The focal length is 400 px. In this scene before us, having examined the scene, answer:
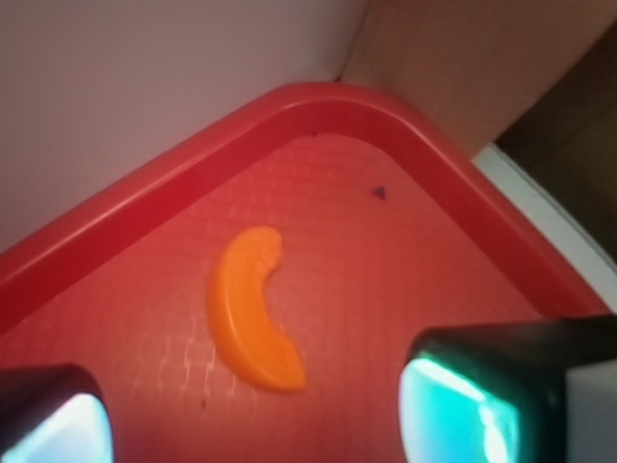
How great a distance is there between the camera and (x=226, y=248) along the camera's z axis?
148 mm

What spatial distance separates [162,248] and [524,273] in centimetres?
15.0

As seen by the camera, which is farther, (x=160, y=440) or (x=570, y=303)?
(x=570, y=303)

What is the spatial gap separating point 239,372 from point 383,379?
5.4 centimetres

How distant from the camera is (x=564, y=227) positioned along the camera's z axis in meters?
0.205

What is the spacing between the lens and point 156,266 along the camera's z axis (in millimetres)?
144

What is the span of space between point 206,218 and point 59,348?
0.234 feet

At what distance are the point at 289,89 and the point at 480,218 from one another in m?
0.097

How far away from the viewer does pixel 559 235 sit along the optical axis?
20.2cm

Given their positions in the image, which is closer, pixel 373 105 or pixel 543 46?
pixel 543 46

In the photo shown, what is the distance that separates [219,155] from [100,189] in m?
0.046

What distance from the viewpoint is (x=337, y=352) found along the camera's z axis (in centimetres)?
14.9

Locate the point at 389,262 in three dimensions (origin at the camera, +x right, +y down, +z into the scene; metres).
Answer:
(0.033, 0.013, 0.168)

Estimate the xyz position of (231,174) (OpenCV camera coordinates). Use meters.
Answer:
(-0.032, -0.024, 0.163)

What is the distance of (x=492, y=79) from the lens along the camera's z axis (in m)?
0.145

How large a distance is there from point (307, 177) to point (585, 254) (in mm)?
145

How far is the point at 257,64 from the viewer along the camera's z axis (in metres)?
0.146

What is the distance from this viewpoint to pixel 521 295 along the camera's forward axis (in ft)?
0.584

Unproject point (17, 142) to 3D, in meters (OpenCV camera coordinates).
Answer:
(-0.080, -0.025, 0.100)

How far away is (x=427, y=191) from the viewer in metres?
0.183

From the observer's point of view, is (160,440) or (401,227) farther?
(401,227)
